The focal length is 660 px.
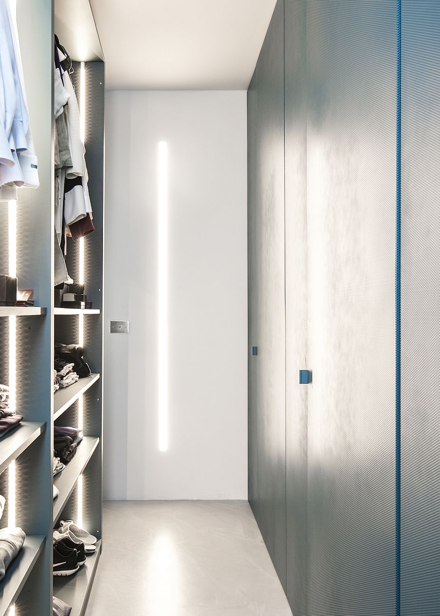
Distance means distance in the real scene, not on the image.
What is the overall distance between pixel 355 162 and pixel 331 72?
0.39m

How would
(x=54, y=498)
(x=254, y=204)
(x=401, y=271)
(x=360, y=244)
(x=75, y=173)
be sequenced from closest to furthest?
(x=401, y=271) < (x=360, y=244) < (x=54, y=498) < (x=75, y=173) < (x=254, y=204)

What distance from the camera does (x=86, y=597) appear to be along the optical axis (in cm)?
259

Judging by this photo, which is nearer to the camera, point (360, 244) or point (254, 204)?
point (360, 244)

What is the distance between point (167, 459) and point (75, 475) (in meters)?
1.66

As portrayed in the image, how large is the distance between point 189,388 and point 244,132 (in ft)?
5.50

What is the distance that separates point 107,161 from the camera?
162 inches

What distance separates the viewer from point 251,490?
13.2 feet

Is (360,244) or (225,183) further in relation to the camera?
(225,183)

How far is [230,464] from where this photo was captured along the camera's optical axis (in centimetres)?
420

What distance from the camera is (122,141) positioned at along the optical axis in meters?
4.12

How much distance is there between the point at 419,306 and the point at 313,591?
1293mm

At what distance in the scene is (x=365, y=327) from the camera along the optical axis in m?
1.53

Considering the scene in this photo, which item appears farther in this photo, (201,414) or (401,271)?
(201,414)

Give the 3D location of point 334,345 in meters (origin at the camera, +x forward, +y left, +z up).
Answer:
(1.83, -0.32, -0.10)

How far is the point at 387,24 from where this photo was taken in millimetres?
1352

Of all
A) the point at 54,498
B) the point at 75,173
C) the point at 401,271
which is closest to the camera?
the point at 401,271

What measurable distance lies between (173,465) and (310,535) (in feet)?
6.91

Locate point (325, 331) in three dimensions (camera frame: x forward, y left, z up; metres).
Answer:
(1.96, -0.31, -0.07)

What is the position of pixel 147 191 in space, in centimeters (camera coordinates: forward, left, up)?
(413, 46, 74)

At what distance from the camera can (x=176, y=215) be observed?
4155 mm

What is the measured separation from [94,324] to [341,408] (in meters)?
1.78

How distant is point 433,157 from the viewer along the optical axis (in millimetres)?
1141
